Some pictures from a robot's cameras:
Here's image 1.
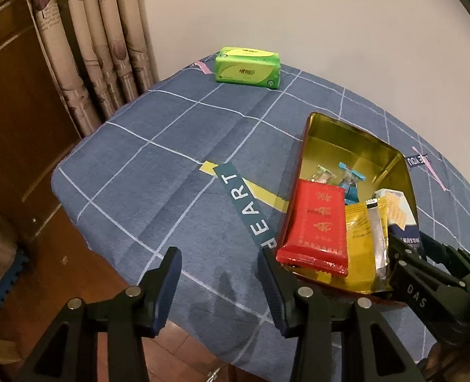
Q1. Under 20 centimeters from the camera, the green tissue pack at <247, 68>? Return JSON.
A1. {"answer": false}

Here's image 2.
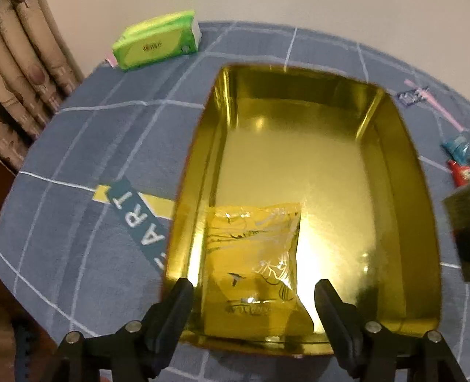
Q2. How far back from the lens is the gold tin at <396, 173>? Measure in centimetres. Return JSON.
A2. {"answer_cm": 17.1}

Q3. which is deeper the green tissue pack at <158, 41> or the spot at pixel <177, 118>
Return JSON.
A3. {"answer": "green tissue pack at <158, 41>"}

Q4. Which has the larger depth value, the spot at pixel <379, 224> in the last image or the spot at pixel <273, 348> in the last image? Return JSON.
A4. {"answer": "spot at pixel <379, 224> in the last image"}

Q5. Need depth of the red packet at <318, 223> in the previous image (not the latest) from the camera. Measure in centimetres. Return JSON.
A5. {"answer_cm": 16.7}

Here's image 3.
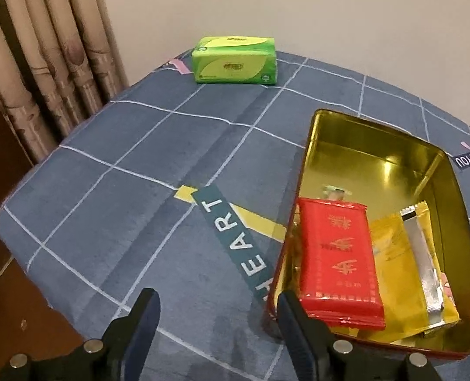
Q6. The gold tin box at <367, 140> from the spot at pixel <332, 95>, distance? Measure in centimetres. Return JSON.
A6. {"answer_cm": 14.8}

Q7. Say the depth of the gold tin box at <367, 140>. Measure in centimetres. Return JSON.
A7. {"answer_cm": 29.1}

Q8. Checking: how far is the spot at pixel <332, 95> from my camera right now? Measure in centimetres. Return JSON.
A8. {"answer_cm": 40.3}

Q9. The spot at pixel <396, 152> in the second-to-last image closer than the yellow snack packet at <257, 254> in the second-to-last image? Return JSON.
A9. {"answer": false}

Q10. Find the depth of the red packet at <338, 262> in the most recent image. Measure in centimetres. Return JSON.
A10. {"answer_cm": 15.8}

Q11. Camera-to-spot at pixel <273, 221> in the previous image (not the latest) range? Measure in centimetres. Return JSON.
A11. {"answer_cm": 16.3}

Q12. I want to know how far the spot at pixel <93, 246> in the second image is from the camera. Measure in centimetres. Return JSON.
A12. {"answer_cm": 17.1}

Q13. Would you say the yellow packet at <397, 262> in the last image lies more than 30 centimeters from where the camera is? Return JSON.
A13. {"answer": false}

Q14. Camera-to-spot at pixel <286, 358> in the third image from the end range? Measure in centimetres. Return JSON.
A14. {"answer_cm": 14.4}

